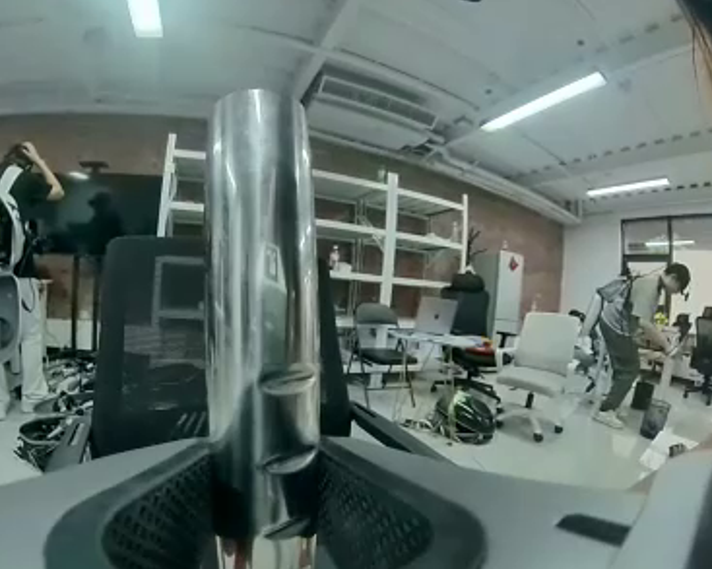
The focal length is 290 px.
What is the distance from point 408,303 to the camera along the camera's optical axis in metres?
3.834

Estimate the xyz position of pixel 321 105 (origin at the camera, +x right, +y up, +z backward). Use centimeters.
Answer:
(-26.3, 178.8, -273.0)

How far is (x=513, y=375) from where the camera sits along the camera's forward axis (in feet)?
7.494

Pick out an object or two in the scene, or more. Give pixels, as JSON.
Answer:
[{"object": "shiny vacuum wand", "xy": [264, 311]}]

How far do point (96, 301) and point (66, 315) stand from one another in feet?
1.364

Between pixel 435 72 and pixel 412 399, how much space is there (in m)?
3.056

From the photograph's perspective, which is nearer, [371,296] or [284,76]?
[284,76]

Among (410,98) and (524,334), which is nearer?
(524,334)

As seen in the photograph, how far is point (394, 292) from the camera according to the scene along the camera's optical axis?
373.1 cm

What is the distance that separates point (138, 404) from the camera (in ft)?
1.196

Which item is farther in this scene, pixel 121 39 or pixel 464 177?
pixel 464 177

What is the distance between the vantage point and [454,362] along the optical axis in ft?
10.528

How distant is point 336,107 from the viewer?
9.081 ft

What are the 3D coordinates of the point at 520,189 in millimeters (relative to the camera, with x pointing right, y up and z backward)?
(2610, 1451, -4526)

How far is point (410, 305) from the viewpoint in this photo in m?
3.850

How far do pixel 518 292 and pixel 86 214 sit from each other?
5.144 m

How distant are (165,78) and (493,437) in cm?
446.6

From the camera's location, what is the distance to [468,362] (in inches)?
109.65
